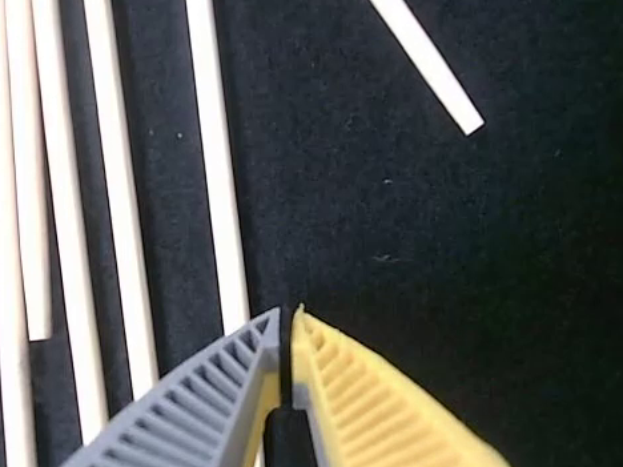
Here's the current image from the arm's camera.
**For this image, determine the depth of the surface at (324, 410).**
It's roughly 98 mm from the lens.

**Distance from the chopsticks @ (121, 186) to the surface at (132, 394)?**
It comes to 50 mm.

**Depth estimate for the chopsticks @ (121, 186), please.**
The chopsticks @ (121, 186) sits about 146 mm away.

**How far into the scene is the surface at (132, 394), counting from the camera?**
The camera is 146 mm from the surface at (132, 394).

